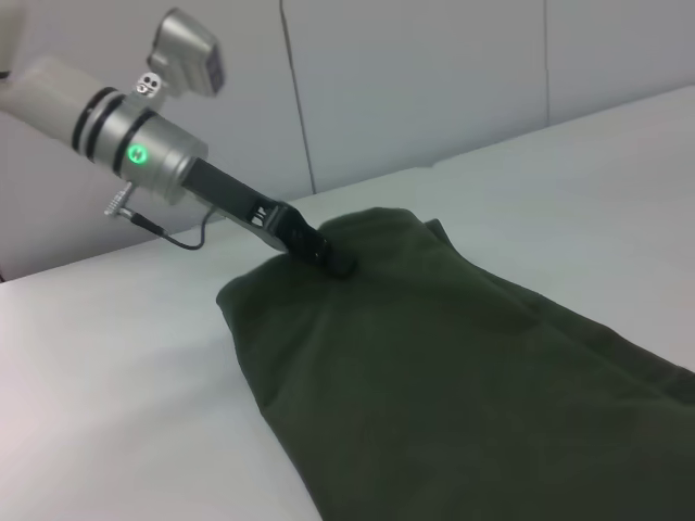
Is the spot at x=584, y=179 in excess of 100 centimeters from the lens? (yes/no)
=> no
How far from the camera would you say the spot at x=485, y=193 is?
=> 78.5 centimeters
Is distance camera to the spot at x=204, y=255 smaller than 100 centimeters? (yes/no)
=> yes
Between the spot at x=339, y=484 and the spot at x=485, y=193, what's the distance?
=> 48.8 centimeters
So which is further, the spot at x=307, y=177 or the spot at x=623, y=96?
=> the spot at x=623, y=96
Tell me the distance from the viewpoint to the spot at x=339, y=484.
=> 37.7 centimeters
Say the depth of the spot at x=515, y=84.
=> 96.1 centimeters
